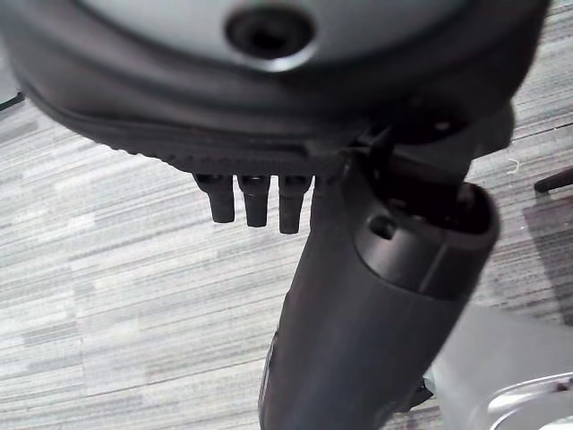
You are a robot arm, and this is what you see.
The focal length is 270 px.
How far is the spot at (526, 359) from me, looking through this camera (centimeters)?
The depth is 21.6 cm.
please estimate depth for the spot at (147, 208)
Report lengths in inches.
27.5 in or so.
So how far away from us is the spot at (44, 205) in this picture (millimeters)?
Close to 749 mm.
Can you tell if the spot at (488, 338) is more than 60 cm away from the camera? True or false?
false
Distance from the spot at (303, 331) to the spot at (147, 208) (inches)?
Close to 28.0 in.
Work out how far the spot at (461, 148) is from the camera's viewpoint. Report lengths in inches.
It's 2.3 in away.
